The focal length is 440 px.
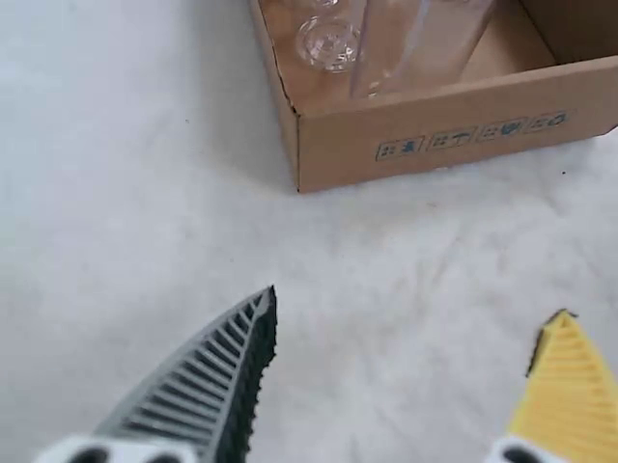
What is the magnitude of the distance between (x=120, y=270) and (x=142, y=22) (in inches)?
5.11

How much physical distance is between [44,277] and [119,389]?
0.055m

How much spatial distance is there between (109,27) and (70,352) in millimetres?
157

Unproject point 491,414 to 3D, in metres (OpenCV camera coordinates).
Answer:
(0.069, 0.068, 0.159)

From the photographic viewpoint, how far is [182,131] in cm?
20.2

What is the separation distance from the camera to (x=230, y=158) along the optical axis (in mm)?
198

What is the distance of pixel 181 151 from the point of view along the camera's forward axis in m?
0.198

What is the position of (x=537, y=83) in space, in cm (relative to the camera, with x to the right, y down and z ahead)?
(8.1, -4.9, 15.1)

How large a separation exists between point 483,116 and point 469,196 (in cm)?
4.0

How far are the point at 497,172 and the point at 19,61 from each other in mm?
229

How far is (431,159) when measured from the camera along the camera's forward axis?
185 mm

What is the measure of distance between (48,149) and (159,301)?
0.290 feet

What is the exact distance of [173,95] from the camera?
8.20 inches

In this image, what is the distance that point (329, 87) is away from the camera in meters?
0.208

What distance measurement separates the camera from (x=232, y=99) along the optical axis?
20.9cm

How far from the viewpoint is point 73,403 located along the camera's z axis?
0.509 ft

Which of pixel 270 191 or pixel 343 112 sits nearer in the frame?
pixel 343 112

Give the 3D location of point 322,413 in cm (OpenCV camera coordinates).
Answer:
(0.8, 6.7, 15.8)

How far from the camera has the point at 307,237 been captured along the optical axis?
0.184 meters

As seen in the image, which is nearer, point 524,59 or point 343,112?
point 343,112

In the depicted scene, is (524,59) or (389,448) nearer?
(389,448)
